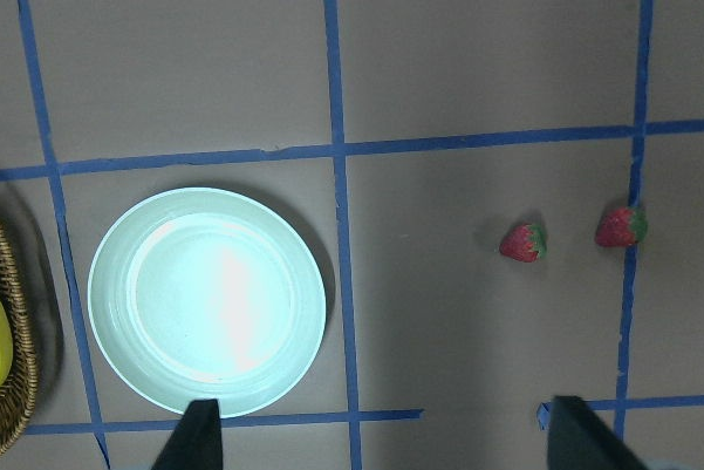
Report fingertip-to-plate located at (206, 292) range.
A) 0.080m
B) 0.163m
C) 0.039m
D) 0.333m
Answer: D
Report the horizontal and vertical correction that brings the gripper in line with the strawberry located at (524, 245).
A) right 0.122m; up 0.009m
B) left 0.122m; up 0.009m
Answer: A
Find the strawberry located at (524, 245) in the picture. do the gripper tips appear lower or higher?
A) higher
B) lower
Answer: B
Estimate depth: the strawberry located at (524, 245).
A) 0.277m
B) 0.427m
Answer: B
